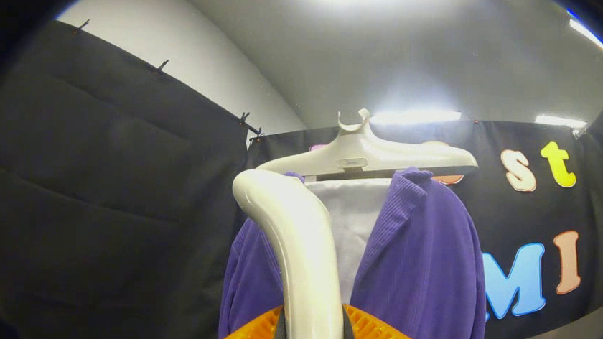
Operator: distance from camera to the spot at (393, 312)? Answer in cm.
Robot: around 19.9 cm
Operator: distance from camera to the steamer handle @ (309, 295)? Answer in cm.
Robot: around 10.1 cm
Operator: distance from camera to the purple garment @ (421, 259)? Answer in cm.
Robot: around 22.4 cm
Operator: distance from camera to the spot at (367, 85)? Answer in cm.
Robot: around 235.1 cm
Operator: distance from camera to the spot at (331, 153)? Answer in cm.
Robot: around 40.0 cm
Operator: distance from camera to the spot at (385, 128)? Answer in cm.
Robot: around 107.5 cm
